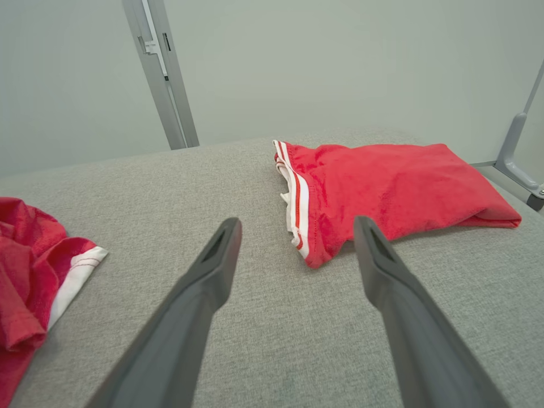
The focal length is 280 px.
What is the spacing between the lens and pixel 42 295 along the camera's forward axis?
0.20 metres

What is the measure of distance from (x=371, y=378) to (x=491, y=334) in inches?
3.38

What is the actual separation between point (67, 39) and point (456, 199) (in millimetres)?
748

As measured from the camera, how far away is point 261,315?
190 millimetres

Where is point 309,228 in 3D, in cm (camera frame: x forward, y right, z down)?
(21.1, 2.9, 1.8)

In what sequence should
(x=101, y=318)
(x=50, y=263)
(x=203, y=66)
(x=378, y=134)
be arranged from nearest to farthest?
(x=101, y=318)
(x=50, y=263)
(x=378, y=134)
(x=203, y=66)

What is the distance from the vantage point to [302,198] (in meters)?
0.23

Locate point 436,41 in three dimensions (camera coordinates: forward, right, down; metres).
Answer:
(0.659, 0.408, -0.407)

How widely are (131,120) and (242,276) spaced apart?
2.014 ft

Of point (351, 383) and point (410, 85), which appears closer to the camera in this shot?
point (351, 383)

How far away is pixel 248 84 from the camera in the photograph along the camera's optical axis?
2.213ft

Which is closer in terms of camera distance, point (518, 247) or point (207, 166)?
point (518, 247)

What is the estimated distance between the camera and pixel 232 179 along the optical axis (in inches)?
13.02

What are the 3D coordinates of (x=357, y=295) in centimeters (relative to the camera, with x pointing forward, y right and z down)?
(19.6, 6.1, 6.5)

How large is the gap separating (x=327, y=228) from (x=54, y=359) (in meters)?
0.20

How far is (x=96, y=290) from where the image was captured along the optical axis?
0.706 ft

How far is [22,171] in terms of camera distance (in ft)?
2.32

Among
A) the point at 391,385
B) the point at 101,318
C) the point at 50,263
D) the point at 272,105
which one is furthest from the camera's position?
the point at 272,105

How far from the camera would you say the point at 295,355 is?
170mm

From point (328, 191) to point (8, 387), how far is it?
0.25 metres

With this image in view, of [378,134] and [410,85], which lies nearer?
[378,134]

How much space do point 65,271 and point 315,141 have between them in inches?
13.22

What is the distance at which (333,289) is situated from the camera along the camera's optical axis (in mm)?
201
